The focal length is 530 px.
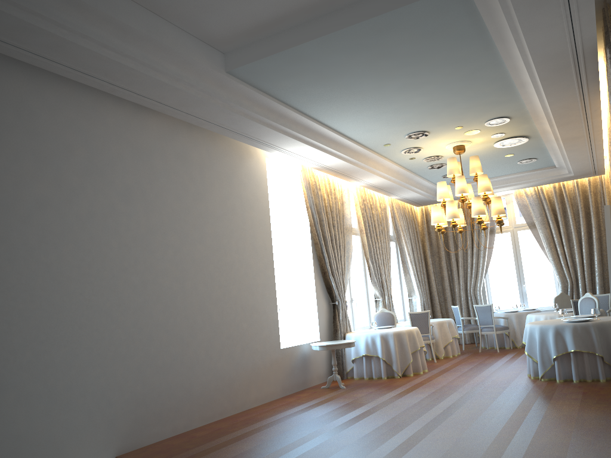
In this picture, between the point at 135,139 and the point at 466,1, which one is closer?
the point at 466,1

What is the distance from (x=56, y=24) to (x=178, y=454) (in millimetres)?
4400

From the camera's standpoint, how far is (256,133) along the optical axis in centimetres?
799

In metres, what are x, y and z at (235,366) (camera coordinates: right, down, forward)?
(-1.01, 2.00, 7.71)

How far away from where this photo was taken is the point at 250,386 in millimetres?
7949

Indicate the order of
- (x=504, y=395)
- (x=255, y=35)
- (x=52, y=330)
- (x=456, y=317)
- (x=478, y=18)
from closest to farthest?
(x=52, y=330) → (x=478, y=18) → (x=255, y=35) → (x=504, y=395) → (x=456, y=317)

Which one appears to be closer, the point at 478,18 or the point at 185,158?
the point at 478,18

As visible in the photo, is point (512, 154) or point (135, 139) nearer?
point (135, 139)

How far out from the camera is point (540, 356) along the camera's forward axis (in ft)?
26.4

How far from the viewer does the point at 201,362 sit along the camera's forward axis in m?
7.10

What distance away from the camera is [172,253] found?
692cm

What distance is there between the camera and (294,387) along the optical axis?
8972mm

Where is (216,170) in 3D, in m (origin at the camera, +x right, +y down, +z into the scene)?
(-1.35, -0.88, 8.00)

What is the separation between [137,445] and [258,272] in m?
3.29

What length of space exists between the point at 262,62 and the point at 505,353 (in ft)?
29.0

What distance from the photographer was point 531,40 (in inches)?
227

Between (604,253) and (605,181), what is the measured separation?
1.82 metres

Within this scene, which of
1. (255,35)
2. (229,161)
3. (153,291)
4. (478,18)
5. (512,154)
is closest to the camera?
(478,18)

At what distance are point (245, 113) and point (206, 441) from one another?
4204 mm

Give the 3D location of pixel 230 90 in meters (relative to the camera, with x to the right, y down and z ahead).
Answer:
(-0.96, -1.78, 6.79)

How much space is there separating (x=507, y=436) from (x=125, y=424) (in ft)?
13.3

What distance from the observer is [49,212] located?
5.47 m

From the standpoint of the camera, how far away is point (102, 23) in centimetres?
505
